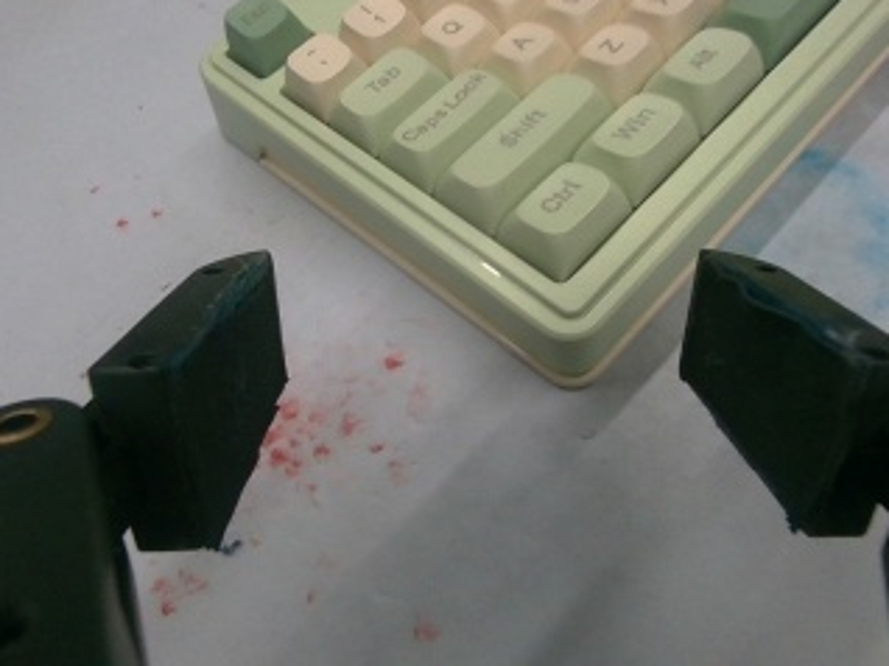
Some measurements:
Input: In the real world, how wide is the Ctrl key at pixel column 574, row 211? Roughly is fine.
Output: 2 centimetres.
Input: Can you measure the Ctrl key at pixel column 574, row 211 to the keyboard at pixel column 540, row 141? Roughly is fine.
Output: 2 centimetres.
Input: depth from camera for the Ctrl key at pixel column 574, row 211
Roughly is fine.
Output: 12 centimetres.
